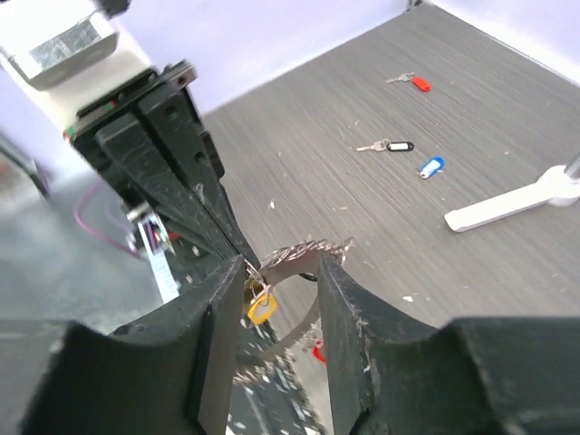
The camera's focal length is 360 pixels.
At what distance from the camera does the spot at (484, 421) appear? 0.033 meters
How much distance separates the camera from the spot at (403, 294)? 0.515 meters
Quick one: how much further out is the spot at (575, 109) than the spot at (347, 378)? 0.541 meters
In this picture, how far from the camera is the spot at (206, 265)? 0.602 meters
